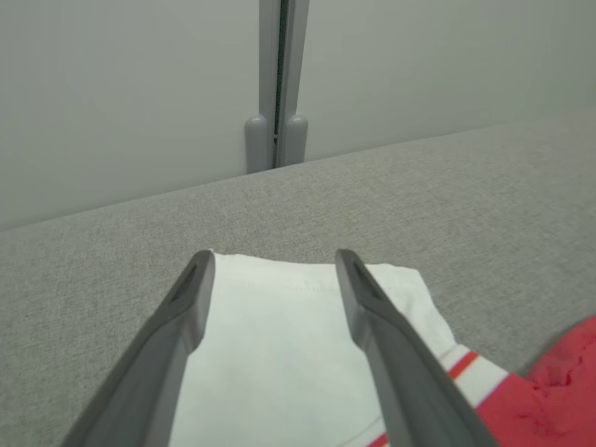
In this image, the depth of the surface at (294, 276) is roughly 14.5cm.
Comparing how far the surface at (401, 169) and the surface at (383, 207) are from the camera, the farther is the surface at (401, 169).
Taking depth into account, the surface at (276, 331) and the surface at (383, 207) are 10.9cm apart.
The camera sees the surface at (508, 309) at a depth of 15.4cm.
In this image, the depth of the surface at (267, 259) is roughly 16.1cm.
